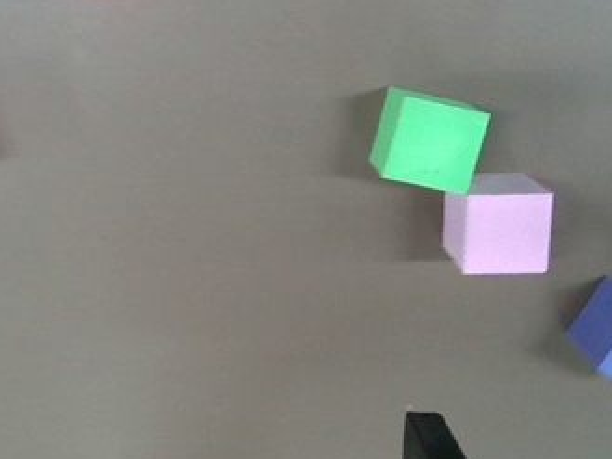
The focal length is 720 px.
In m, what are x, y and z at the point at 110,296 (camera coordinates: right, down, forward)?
(-0.165, 0.056, 0.600)

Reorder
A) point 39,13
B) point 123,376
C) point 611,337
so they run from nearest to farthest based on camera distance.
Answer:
point 39,13 → point 611,337 → point 123,376

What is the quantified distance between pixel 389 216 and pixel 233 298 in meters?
0.146

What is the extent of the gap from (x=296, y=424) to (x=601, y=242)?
0.975 ft

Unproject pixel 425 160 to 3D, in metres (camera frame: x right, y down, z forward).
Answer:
(0.083, -0.049, 0.517)

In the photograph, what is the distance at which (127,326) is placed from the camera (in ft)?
1.998

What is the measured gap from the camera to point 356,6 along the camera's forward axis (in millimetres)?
540

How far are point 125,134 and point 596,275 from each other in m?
0.400

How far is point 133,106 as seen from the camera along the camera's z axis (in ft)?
1.814

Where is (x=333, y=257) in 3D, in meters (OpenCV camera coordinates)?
(0.022, 0.022, 0.600)

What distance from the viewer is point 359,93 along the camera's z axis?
22.06 inches

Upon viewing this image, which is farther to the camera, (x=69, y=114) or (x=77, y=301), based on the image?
(x=77, y=301)

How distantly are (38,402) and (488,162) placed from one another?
1.424ft

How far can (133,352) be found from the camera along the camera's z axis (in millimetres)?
616

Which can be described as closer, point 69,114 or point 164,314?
point 69,114

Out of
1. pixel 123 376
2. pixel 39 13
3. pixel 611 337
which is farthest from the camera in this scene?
pixel 123 376

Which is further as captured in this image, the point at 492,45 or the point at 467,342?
the point at 467,342

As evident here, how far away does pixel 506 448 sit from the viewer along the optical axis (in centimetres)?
66.2

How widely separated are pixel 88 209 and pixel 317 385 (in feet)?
0.808

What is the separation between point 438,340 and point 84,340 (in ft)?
0.986

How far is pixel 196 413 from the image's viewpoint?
63.7cm

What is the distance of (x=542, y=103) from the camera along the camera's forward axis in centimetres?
57.1

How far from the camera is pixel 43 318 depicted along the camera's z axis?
0.603 metres
